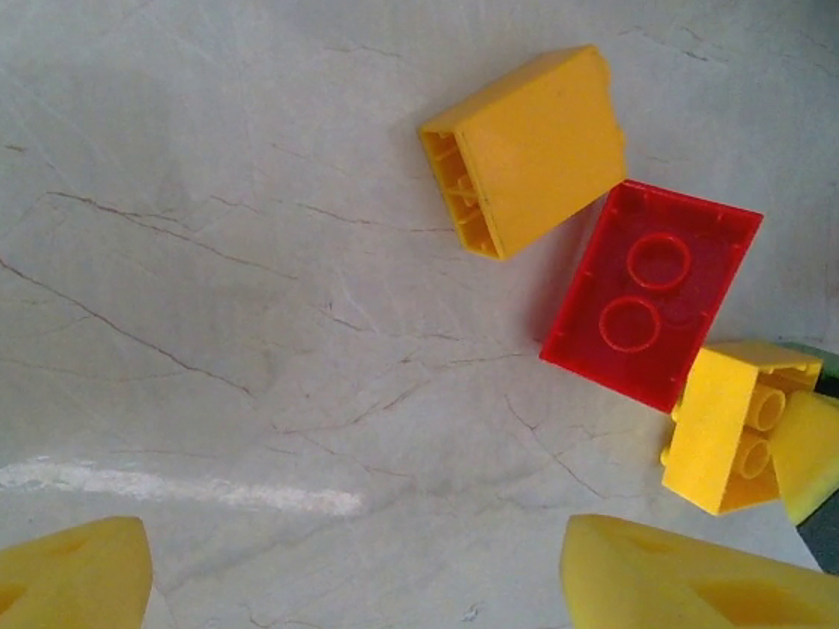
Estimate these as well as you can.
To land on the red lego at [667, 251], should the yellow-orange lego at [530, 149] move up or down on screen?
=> Down
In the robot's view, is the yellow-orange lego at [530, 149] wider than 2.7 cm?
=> Yes
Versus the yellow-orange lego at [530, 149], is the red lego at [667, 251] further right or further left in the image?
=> Right
